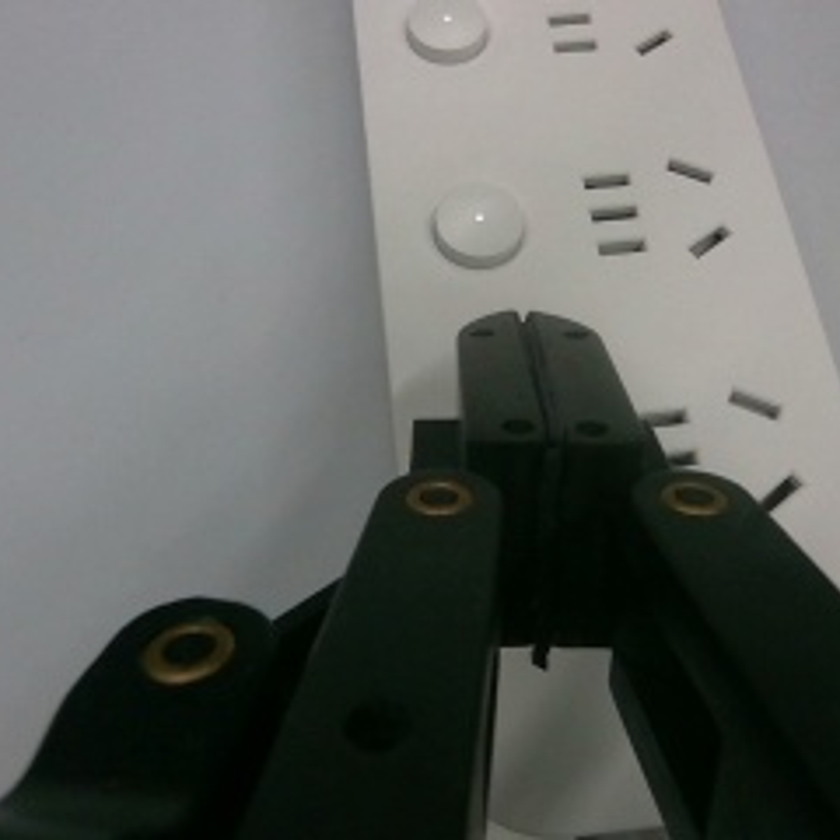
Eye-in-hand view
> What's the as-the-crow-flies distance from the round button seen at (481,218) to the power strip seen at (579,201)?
1.7 cm
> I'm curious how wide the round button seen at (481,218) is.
1.4 cm
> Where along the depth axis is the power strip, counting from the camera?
12.7 cm
